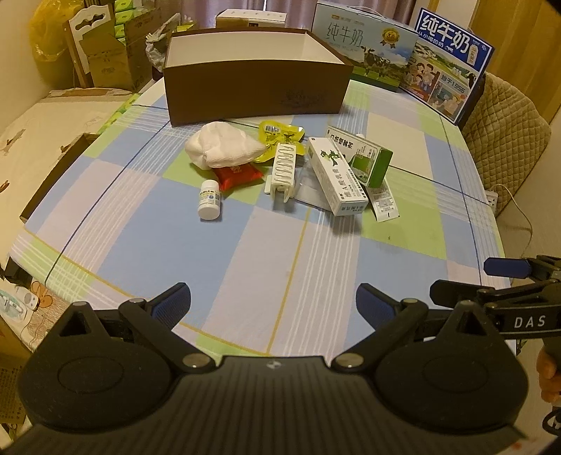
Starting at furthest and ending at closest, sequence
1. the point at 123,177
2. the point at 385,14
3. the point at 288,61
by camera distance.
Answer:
the point at 385,14, the point at 288,61, the point at 123,177

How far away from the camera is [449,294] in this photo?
0.489ft

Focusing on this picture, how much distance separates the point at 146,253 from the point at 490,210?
2.030 feet

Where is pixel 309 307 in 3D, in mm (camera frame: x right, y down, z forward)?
(38, 92, 271)

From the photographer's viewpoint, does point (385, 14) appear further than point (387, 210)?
Yes

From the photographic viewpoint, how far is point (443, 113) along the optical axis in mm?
590

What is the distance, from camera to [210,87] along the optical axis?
386 millimetres

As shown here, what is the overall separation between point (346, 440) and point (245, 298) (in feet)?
0.795

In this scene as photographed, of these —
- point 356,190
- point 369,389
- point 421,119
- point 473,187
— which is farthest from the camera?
point 421,119

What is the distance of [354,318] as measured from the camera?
0.877 ft

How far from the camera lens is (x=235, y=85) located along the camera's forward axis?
397 millimetres

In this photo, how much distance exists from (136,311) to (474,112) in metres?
0.940

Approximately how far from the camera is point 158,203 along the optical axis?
32.8 cm

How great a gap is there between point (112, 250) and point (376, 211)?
0.358m

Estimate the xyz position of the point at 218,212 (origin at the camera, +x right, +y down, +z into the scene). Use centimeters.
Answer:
(-6.7, -1.1, 31.4)

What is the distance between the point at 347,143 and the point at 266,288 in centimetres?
22.5

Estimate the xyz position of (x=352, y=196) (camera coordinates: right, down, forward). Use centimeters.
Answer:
(9.0, -3.0, 29.1)

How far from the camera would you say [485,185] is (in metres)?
0.752

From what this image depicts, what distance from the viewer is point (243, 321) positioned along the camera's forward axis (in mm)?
255

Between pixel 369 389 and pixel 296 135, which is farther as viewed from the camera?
pixel 296 135

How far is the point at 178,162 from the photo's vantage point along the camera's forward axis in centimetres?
37.7

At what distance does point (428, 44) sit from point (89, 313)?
0.827 m

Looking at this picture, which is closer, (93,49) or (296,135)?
(296,135)
